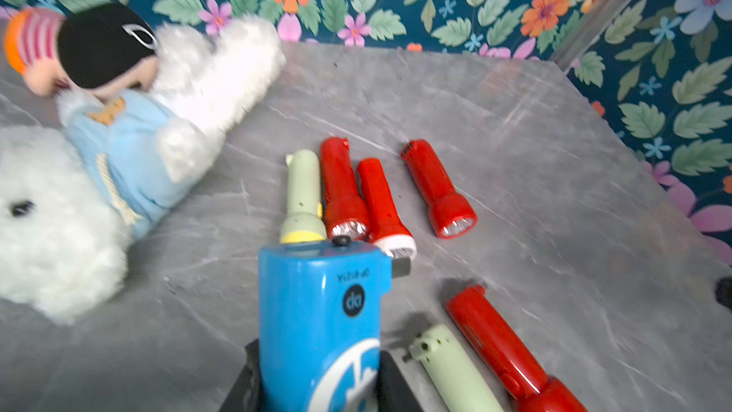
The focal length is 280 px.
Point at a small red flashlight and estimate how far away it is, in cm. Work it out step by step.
Pixel: (452, 218)
Opposite edges: (407, 144), (461, 234)
Size in pixels = √((461 − 407)² + (234 − 144)²) = 105 px
Actual size ≈ 12.2 cm
Depth = focal length × actual size ÷ size in pixels = 280 × 12.2 ÷ 105 = 32.5 cm
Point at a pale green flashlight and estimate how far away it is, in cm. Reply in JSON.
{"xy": [303, 227], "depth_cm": 26.4}
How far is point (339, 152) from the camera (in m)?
0.330
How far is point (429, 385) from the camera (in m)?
0.250
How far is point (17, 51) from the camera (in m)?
0.311
